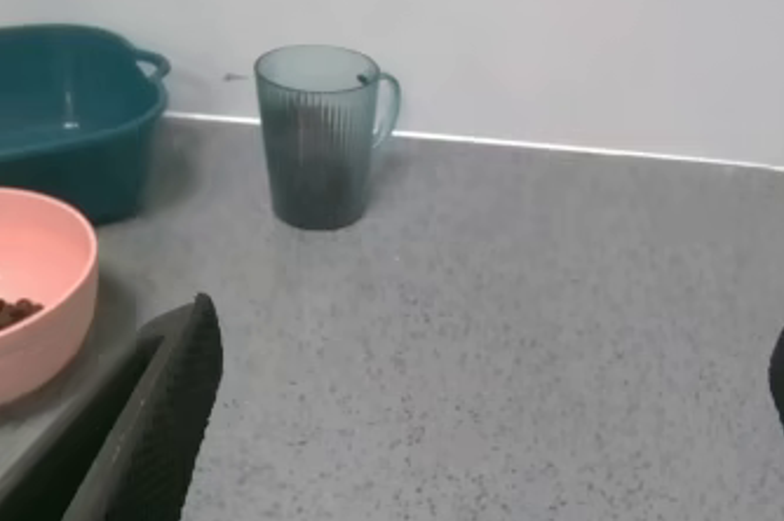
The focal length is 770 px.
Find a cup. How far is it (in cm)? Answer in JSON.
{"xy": [339, 137], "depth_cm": 51.1}
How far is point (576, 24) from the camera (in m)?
0.63
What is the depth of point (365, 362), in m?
0.46
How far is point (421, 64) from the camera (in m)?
0.65
